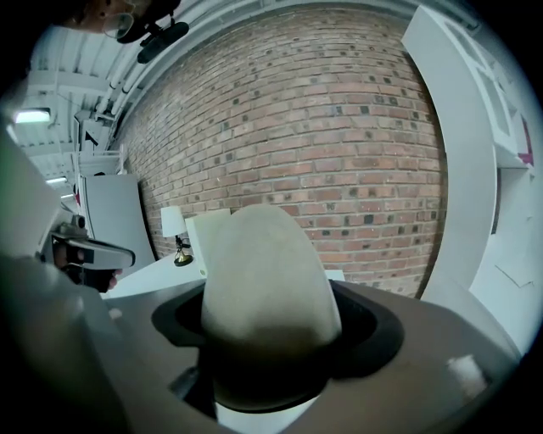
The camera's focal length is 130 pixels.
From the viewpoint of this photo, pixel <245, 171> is 59.3 cm away.
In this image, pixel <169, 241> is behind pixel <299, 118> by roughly 46.5 cm.
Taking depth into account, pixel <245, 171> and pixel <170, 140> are 69.8 cm apart.
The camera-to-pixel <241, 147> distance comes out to 57.2 cm.
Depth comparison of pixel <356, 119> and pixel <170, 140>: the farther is pixel <170, 140>.
